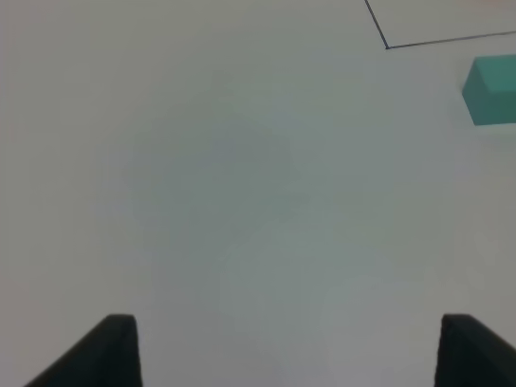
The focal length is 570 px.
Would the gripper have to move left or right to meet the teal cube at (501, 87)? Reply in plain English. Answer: My answer: right.
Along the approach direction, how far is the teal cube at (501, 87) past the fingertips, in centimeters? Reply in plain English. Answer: That'd be 35.3 cm.
